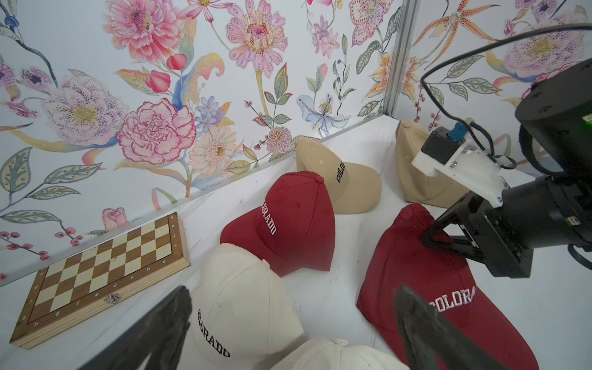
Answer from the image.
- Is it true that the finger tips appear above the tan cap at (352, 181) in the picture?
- No.
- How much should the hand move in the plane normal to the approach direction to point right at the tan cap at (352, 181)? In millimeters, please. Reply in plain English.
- Aligning the claw with the tan cap at (352, 181) in the tool frame takes 140mm to the right and 135mm down.
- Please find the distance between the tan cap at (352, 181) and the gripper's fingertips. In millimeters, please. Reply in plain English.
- The separation between the fingertips and the tan cap at (352, 181) measures 420mm.
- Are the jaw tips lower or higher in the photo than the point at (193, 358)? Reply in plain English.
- In the photo, the jaw tips appear higher than the point at (193, 358).
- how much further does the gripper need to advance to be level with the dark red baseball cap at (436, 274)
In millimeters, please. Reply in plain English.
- In the gripper's forward direction, the gap from the tips to the dark red baseball cap at (436, 274) measures 114mm.
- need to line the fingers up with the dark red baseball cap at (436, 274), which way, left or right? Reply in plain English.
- Measured against the claw, the dark red baseball cap at (436, 274) lies right.
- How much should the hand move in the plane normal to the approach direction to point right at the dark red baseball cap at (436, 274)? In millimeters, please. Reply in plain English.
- The in-plane displacement from the gripper axis to the dark red baseball cap at (436, 274) amounts to 175mm to the right and 121mm down.
